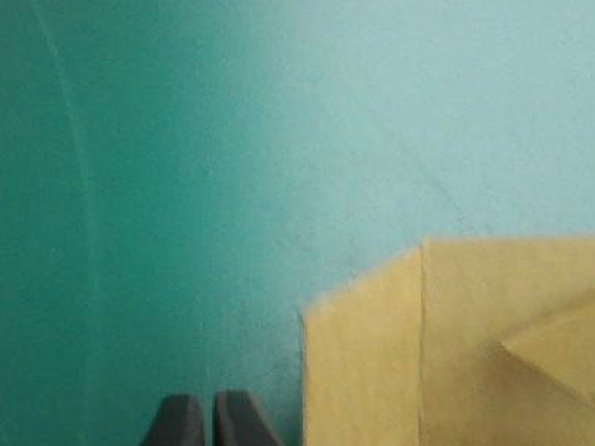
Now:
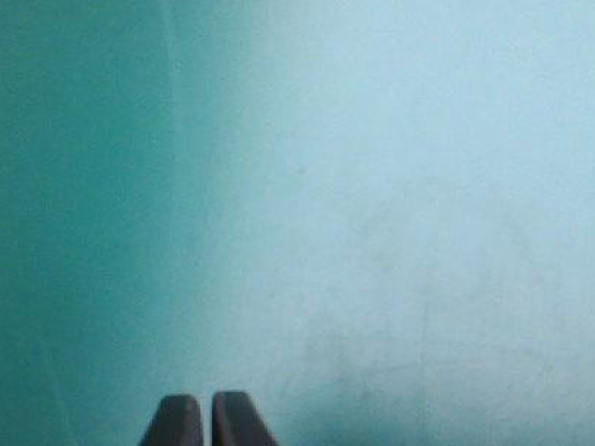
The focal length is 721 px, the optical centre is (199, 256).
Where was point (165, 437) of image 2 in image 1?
on the gripper
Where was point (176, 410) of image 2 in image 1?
on the gripper
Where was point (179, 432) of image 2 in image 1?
on the gripper
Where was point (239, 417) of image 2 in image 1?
on the gripper
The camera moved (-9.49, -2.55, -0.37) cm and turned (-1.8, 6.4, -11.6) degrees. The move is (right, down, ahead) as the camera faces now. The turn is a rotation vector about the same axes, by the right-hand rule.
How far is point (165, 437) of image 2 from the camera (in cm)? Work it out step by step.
In image 1: it moves with the camera, so can't triangulate
Depth by eye ≈ 9.9 cm
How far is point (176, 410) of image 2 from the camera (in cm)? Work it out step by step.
In image 1: it moves with the camera, so can't triangulate
Depth by eye ≈ 10.8 cm
